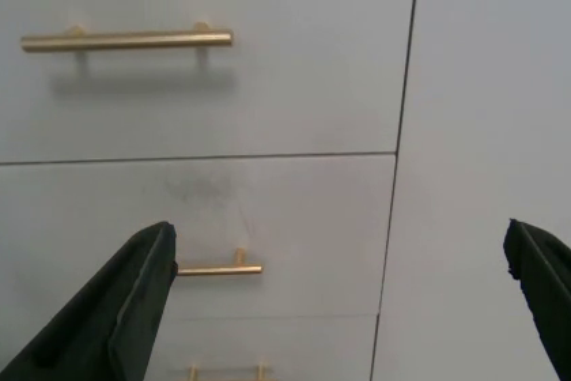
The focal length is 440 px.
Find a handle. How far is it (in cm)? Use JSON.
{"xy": [199, 38], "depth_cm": 27.8}
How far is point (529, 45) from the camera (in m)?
0.306
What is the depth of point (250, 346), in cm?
57.7
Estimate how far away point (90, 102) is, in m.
0.338
